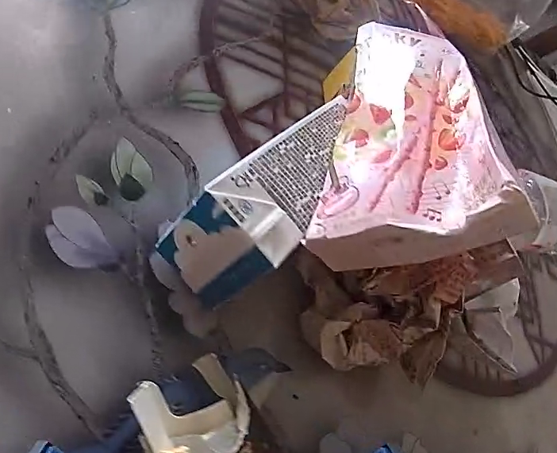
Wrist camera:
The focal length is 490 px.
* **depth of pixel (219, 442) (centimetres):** 15
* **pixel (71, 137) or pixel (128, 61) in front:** pixel (71, 137)
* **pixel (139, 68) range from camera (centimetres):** 25
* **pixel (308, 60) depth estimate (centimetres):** 34
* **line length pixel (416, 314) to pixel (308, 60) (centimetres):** 20
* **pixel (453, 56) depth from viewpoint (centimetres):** 23
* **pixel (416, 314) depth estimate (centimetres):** 21
